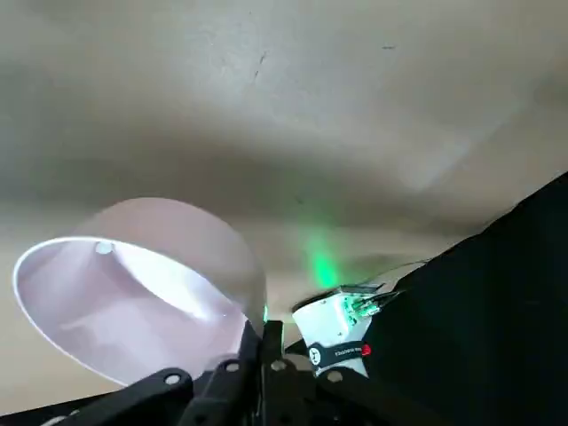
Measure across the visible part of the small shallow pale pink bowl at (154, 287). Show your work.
Real span ≈ 10.5 cm
Opposite edges: (52, 343), (246, 245)
Span in pixels = √((246 - 52)² + (343 - 245)²) = 217 px
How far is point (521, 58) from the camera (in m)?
0.32
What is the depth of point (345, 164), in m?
0.39
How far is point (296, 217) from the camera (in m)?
0.46
